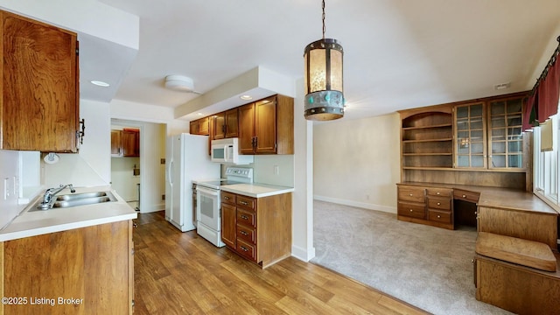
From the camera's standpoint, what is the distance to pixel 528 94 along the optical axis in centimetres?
326

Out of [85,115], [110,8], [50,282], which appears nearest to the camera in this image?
[50,282]

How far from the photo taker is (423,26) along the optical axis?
180cm

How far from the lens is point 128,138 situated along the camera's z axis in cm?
555

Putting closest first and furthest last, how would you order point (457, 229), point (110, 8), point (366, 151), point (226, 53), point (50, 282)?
point (50, 282)
point (110, 8)
point (226, 53)
point (457, 229)
point (366, 151)

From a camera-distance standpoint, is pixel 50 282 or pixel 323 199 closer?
pixel 50 282

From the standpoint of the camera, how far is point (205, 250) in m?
3.05

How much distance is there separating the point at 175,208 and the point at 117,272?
8.66 ft

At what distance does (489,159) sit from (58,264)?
5.53 meters

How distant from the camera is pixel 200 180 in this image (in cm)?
400

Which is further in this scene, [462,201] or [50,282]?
[462,201]

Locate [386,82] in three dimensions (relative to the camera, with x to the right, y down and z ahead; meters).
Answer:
(1.52, -1.07, 3.10)

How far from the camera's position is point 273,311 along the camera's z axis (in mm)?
1854

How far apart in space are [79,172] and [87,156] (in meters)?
0.29

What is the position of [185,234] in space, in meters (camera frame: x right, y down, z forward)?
(-1.60, 1.30, 3.71)

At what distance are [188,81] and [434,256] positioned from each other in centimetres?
407

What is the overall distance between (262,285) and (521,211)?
2.70 metres

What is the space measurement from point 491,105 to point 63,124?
5.61 meters

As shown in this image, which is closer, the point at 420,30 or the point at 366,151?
the point at 420,30

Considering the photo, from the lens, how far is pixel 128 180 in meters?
5.64

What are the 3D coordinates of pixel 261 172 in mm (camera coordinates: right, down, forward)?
(-306, 249, 3535)

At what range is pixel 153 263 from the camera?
105 inches

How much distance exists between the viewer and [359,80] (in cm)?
302
